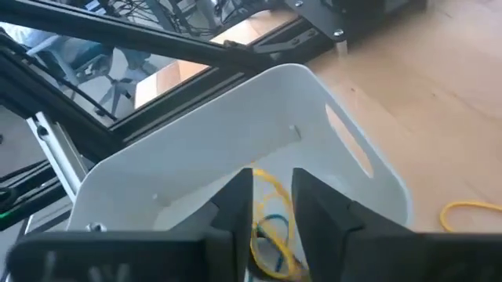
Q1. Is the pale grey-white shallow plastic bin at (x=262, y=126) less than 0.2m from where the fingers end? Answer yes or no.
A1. yes

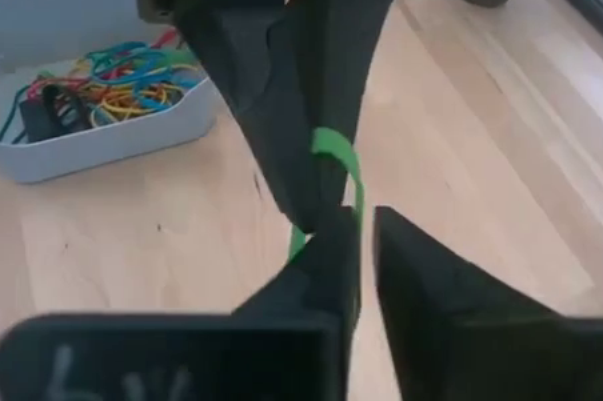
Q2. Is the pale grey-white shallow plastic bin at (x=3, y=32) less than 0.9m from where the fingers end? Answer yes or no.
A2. yes

